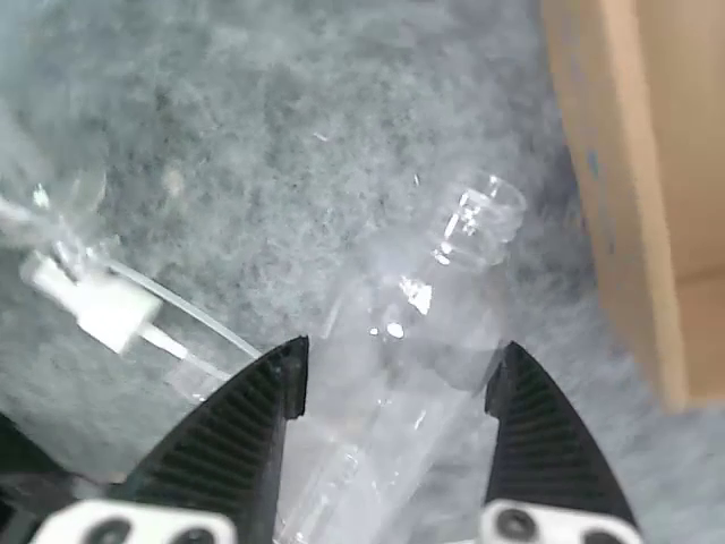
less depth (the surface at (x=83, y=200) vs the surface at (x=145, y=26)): the surface at (x=145, y=26)
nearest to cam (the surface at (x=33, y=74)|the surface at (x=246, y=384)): the surface at (x=246, y=384)
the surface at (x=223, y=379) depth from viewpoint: 19.8 cm
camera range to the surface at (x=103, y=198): 16.7 cm
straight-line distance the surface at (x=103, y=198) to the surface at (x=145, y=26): 5.6 cm
